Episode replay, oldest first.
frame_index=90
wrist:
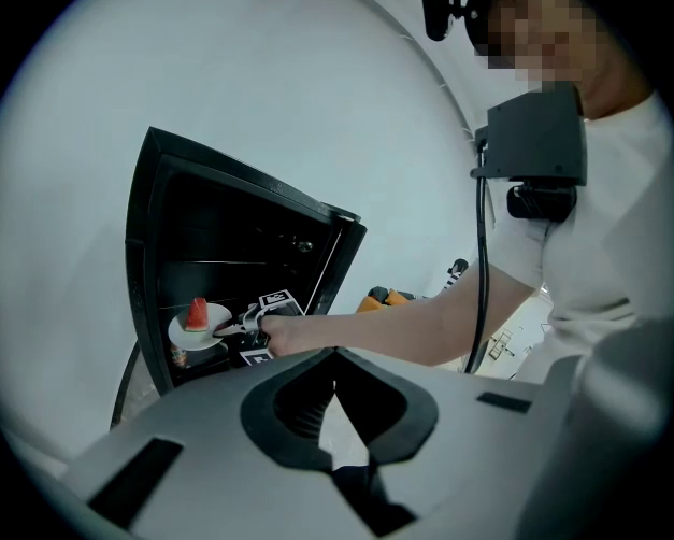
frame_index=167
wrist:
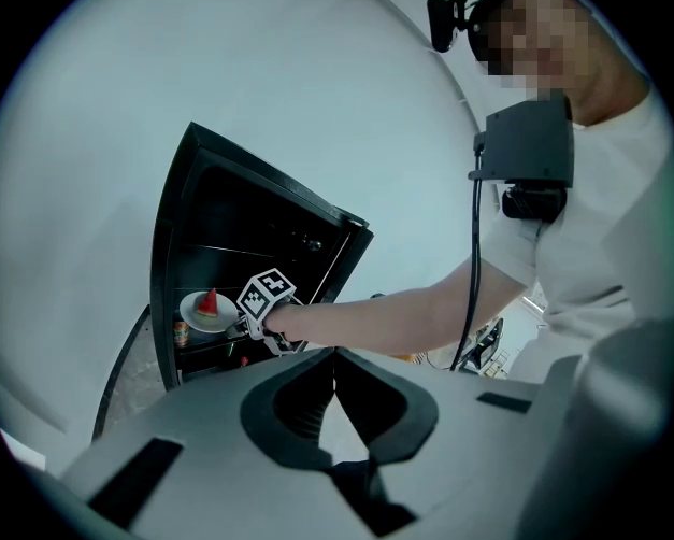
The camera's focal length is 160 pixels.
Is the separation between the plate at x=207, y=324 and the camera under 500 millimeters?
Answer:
Yes
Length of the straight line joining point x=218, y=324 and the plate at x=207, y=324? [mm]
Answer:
27 millimeters
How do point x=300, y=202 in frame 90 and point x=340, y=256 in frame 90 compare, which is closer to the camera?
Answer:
Point x=300, y=202 in frame 90
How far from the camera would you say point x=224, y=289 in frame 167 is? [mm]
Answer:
522 millimeters
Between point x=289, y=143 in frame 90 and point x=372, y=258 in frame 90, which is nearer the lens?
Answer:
Point x=289, y=143 in frame 90
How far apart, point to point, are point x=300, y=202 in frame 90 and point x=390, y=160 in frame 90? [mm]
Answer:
1112 millimeters
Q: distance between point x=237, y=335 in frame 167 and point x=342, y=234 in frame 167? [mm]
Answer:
348 millimeters
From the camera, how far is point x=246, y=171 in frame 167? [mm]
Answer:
177 millimeters
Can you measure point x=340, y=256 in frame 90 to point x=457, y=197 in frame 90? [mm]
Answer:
2148 millimeters
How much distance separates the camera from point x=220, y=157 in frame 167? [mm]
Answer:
142 millimeters
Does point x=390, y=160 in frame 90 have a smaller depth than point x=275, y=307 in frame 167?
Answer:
No
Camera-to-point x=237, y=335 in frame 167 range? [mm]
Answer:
320 millimeters
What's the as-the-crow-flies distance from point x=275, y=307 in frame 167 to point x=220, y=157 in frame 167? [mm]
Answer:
249 millimeters
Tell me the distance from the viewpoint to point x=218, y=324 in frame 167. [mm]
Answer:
350 millimeters
